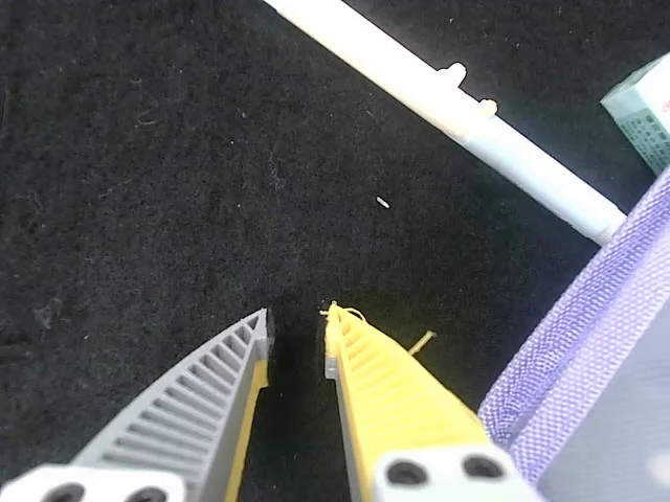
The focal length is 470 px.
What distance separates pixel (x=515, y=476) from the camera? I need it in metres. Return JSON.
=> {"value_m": 0.072}
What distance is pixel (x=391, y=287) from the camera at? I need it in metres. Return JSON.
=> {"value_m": 0.136}
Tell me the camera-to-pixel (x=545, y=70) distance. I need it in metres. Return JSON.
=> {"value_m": 0.147}
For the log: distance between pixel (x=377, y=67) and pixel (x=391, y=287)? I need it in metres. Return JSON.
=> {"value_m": 0.062}
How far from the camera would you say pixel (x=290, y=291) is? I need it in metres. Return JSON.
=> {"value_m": 0.132}
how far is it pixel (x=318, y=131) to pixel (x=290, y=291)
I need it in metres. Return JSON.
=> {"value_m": 0.046}
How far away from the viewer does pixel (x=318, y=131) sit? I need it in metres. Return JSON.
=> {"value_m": 0.136}
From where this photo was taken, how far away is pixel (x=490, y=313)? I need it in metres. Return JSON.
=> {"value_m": 0.140}
